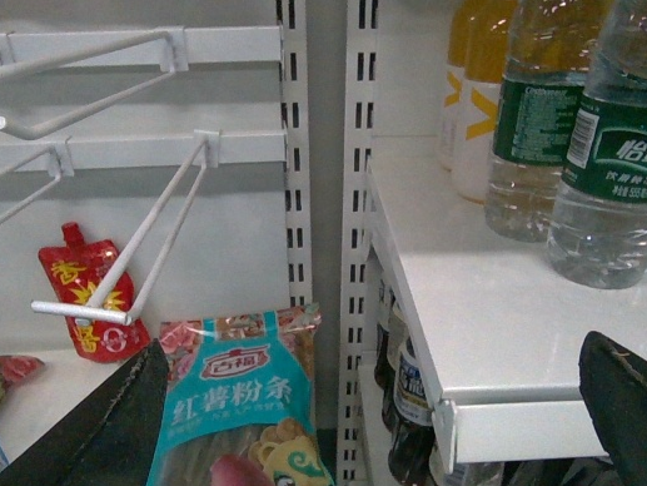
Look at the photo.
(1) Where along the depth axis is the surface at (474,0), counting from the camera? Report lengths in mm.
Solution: Around 410 millimetres
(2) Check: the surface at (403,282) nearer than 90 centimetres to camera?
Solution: Yes
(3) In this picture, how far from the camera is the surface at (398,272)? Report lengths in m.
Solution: Around 0.365 metres
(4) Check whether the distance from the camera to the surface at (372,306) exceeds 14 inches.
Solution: Yes
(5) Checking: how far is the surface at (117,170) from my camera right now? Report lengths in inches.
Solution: Around 20.7 inches
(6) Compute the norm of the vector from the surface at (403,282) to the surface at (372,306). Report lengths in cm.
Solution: Around 30.9 centimetres
